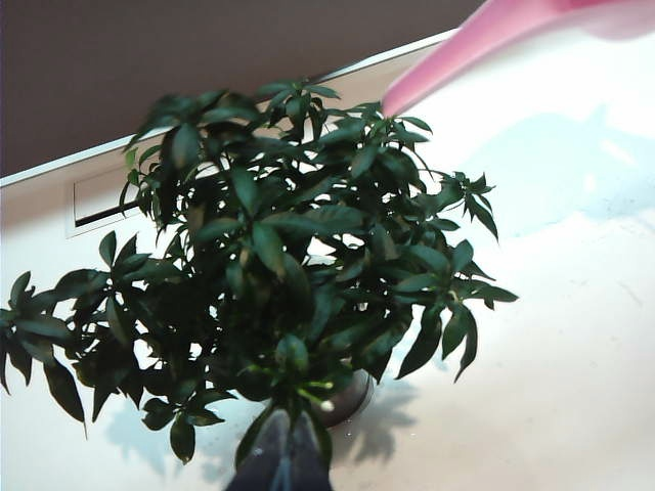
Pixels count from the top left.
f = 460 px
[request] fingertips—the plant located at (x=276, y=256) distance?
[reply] 3in in a straight line.
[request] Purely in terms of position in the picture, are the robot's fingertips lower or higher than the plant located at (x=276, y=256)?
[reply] In the picture, the robot's fingertips appear lower than the plant located at (x=276, y=256).
